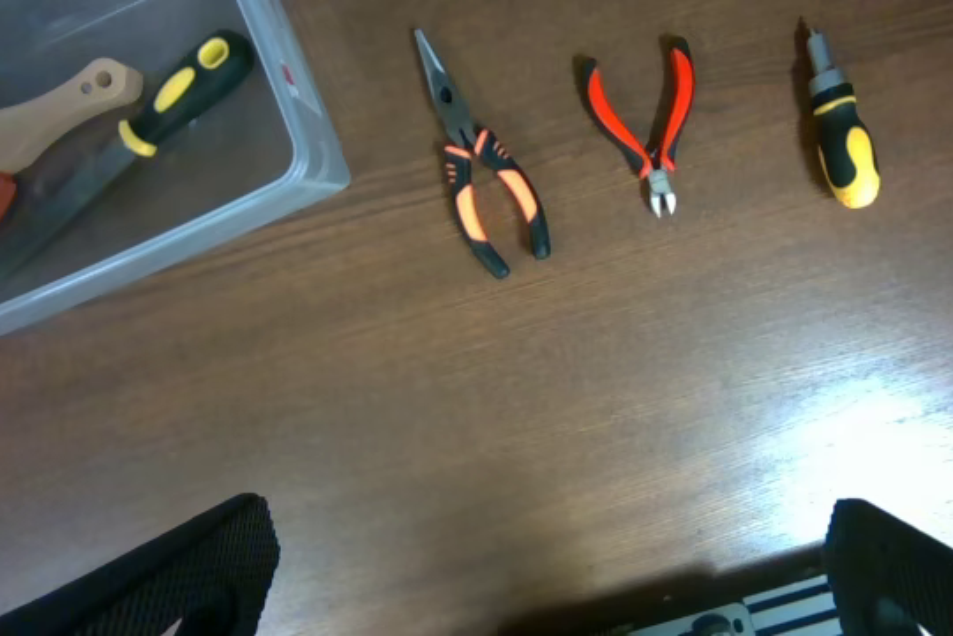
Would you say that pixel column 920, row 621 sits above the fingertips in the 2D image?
No.
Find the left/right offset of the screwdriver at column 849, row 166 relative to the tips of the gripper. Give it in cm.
Right: 18.6 cm.
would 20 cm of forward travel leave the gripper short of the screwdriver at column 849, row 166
Yes.
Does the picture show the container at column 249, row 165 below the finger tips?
No.
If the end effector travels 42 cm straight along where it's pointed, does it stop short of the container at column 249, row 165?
No.
